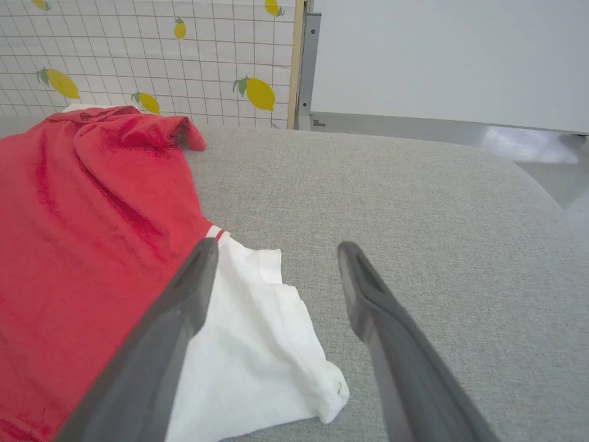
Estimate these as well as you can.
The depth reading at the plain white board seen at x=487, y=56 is 95.5 cm.
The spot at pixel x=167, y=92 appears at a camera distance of 84.5 cm.
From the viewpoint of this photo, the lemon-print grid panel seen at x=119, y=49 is 76.0 cm away.
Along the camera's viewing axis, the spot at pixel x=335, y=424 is 17.1 cm out.
